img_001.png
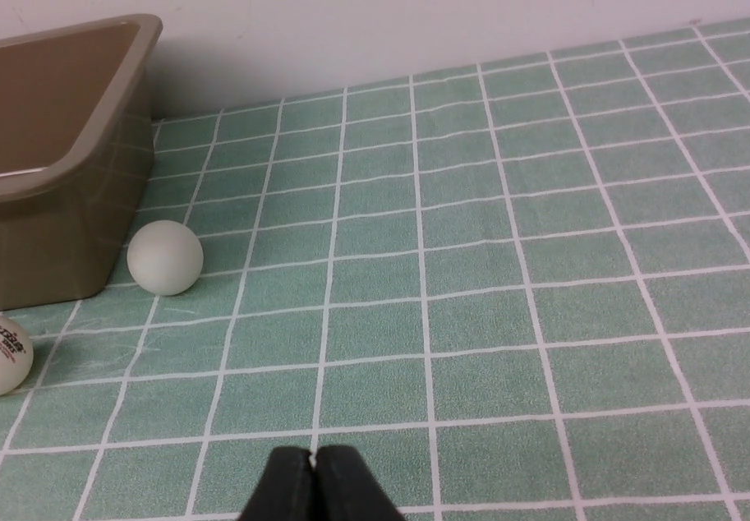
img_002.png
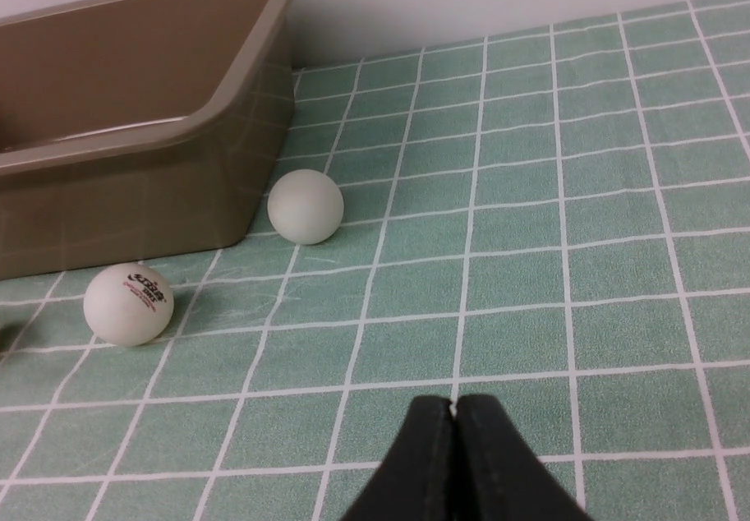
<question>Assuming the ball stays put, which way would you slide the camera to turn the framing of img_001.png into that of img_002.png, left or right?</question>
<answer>left</answer>
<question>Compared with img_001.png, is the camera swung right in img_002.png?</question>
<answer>no</answer>
